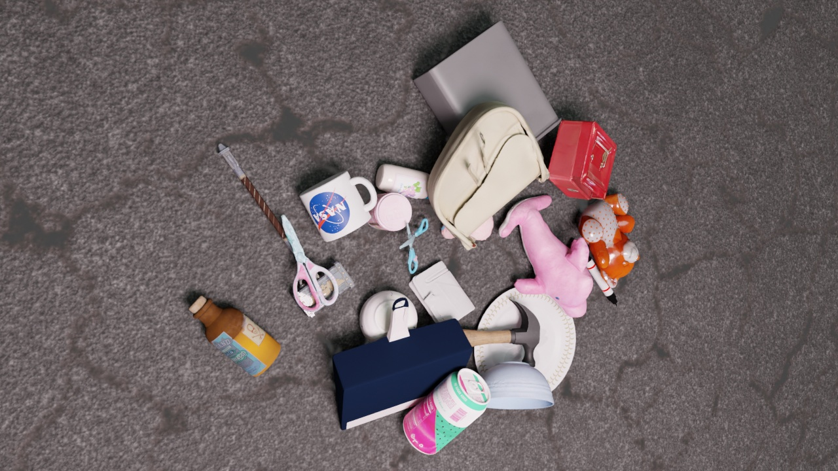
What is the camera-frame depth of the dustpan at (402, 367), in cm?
104.9
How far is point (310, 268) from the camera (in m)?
0.998
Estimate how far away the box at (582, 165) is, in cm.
118.6
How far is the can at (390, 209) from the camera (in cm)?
106.9
